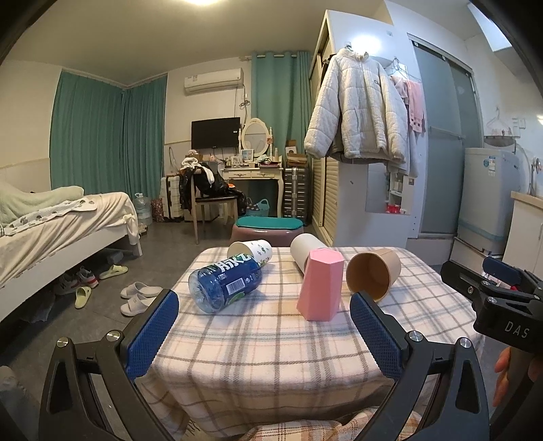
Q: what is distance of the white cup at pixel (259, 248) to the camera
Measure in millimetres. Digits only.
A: 418
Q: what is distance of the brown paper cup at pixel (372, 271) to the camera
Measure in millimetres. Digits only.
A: 366
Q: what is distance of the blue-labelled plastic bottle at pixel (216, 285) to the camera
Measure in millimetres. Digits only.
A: 285
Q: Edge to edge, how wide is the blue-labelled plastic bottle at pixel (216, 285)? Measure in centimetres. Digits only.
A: 6.7
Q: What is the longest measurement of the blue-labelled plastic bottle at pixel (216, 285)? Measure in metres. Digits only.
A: 0.121
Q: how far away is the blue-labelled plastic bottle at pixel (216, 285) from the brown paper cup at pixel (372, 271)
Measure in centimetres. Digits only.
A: 29.2
